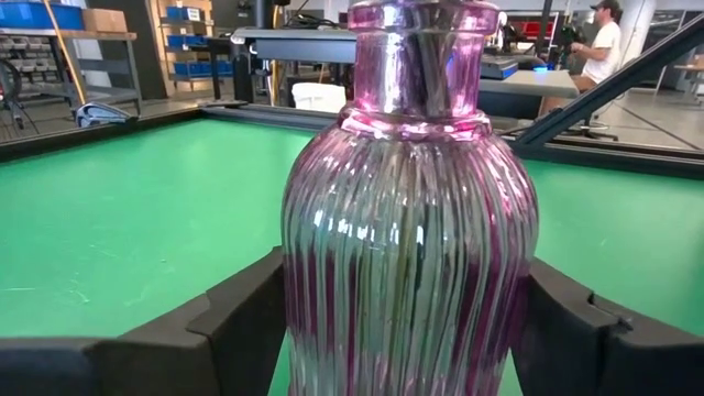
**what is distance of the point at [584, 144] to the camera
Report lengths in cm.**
44.5 cm.

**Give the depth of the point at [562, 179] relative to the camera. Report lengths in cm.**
36.7 cm.

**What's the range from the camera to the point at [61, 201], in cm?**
28.1 cm.

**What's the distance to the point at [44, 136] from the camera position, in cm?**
40.0 cm.

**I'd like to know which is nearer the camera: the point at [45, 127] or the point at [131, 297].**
The point at [131, 297].

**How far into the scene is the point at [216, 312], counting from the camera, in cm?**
6.5 cm.

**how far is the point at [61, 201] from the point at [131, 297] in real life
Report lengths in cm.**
16.5 cm.

